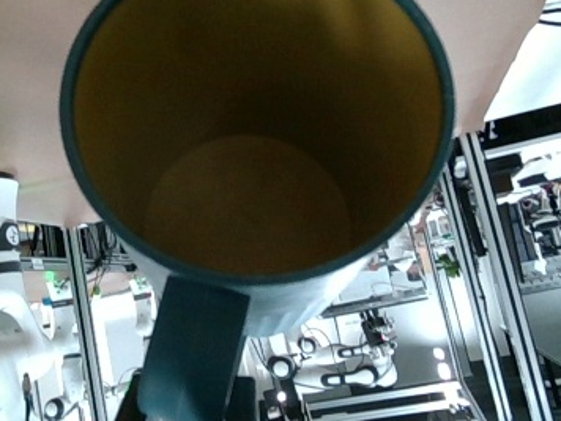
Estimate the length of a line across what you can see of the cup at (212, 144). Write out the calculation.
Actual span ≈ 7.1 cm
Edges: (84, 24), (354, 276)
Span in pixels = √((354 − 84)² + (276 − 24)²) = 369 px
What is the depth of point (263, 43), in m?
0.154
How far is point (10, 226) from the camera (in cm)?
115.7
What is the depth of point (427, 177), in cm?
12.2
